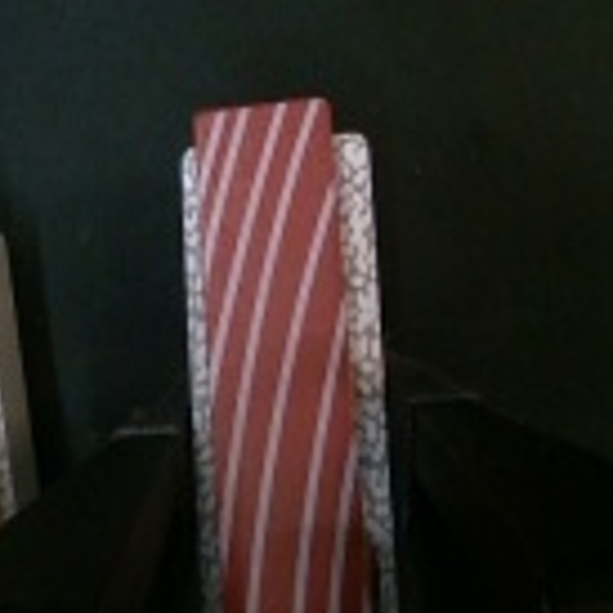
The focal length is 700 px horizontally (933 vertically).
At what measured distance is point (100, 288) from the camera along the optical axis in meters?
0.155

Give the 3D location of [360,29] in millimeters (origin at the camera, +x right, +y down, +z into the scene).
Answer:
(12, -46, 156)

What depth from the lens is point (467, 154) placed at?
16.2 centimetres

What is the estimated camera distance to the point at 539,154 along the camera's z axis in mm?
165

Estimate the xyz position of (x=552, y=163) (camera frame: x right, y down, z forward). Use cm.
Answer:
(5.7, -2.5, 16.5)

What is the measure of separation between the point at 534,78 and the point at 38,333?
0.397ft

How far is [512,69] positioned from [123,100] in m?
0.088

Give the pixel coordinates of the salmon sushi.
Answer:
(284, 373)

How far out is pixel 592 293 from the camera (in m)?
0.171

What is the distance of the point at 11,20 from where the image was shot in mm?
146

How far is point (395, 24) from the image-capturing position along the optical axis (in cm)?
15.7

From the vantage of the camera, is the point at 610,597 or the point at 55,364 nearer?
the point at 610,597

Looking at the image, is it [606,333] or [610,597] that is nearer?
[610,597]

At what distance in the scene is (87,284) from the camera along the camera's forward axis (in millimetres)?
154

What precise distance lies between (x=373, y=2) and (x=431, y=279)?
49mm

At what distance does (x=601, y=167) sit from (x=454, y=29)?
4.3 cm

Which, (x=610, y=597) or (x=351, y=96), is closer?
(x=610, y=597)

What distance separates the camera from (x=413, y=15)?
15.7cm
